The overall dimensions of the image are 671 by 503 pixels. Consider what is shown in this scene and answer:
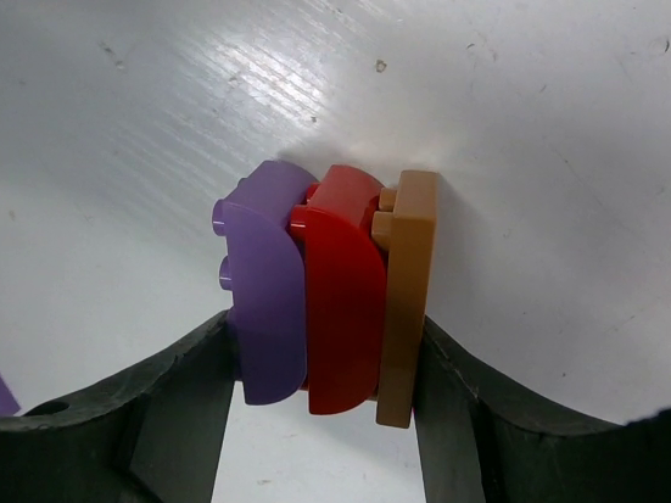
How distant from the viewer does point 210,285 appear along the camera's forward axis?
0.167 meters

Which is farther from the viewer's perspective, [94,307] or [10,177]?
[94,307]

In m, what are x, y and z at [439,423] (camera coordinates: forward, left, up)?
(0.100, -0.022, -0.036)

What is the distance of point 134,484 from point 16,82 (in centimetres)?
13.2

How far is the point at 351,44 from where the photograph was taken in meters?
0.121

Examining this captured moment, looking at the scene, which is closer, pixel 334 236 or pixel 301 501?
pixel 334 236

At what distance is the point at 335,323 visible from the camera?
11.7 centimetres

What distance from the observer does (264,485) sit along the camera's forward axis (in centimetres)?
21.2

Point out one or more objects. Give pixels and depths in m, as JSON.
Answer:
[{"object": "purple brick", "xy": [263, 284], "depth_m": 0.116}, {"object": "brown plate", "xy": [407, 296], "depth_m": 0.110}, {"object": "red brick", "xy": [342, 290], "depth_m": 0.113}]

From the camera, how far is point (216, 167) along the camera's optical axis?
0.145m

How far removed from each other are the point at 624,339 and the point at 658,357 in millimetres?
12

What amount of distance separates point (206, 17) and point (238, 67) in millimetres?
14

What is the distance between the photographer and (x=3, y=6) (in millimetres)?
137

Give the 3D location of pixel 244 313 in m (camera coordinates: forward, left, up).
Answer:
(0.121, 0.023, -0.016)

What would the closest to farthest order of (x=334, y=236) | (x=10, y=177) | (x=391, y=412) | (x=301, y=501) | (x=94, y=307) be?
1. (x=334, y=236)
2. (x=391, y=412)
3. (x=10, y=177)
4. (x=94, y=307)
5. (x=301, y=501)

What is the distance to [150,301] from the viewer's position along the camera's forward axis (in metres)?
0.176

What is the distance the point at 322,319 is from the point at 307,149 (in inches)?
1.95

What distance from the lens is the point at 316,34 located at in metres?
0.122
